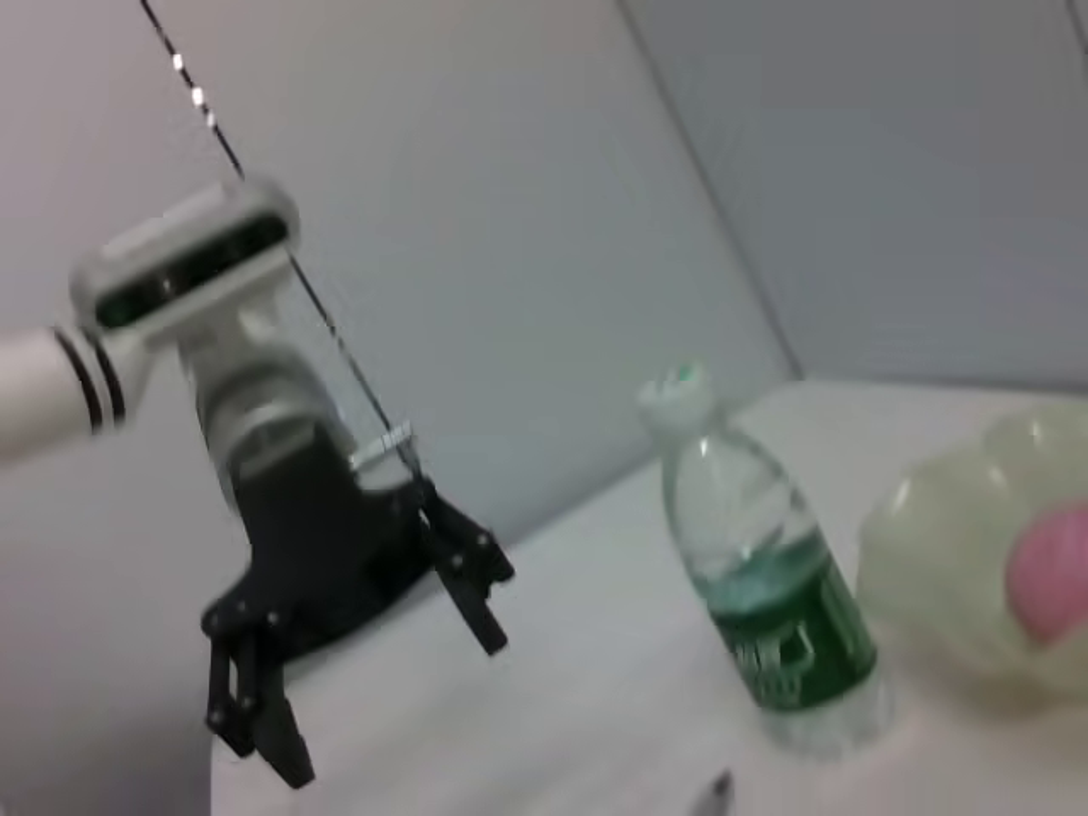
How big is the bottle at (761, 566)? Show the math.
True size: about 17.9 cm
Edge pixels: (667, 377), (853, 749)
Apparent size = sqrt((853 - 667)^2 + (749 - 377)^2) = 416 px
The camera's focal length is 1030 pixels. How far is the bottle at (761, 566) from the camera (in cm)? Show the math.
Distance from the camera = focal length * true size / apparent size = 1030 * 17.9 / 416 = 44.3 cm
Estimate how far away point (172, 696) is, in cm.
84.3
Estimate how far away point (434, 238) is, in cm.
88.2
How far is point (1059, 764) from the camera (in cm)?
38.3
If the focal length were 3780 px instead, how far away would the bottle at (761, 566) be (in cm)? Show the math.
Distance from the camera = focal length * true size / apparent size = 3780 * 17.9 / 416 = 162.6 cm
